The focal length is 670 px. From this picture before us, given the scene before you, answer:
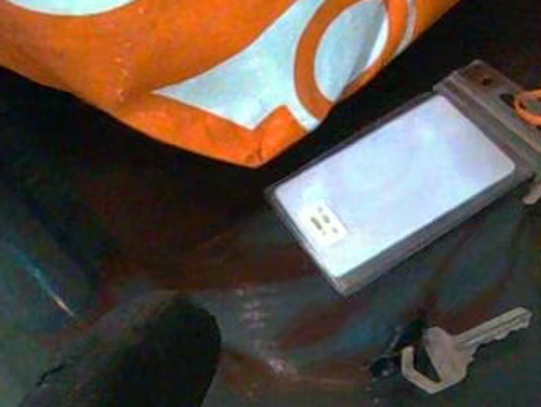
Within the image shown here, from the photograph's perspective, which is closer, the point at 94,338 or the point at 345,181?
the point at 94,338

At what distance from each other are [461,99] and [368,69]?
0.134ft

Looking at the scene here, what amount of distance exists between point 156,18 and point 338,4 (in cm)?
6.5

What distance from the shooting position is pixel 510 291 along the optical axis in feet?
0.707

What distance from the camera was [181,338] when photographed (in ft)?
0.296

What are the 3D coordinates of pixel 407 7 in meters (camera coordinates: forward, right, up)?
(0.262, 0.053, 0.076)

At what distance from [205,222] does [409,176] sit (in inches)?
3.24

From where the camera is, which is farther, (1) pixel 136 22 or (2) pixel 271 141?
(2) pixel 271 141

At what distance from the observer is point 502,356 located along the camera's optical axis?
0.661ft

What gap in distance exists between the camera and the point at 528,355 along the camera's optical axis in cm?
19.9

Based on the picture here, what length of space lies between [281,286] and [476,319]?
0.072 m

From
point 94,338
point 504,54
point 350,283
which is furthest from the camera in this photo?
point 504,54

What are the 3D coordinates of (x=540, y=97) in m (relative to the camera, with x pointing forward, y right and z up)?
(0.260, 0.108, 0.043)

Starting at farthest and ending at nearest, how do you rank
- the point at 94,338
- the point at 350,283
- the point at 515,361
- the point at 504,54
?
the point at 504,54 > the point at 350,283 > the point at 515,361 > the point at 94,338

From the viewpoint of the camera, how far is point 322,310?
0.232 meters

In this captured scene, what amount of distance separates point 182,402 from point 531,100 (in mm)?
217

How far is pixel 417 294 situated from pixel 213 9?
0.379 ft

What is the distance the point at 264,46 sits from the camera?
238 mm

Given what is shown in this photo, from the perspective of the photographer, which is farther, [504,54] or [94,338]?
[504,54]

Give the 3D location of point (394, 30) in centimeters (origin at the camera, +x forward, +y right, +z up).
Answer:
(26.5, 4.9, 6.7)

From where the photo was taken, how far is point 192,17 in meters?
0.225

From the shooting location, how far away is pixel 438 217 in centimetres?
24.2

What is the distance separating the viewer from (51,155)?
31.8 centimetres
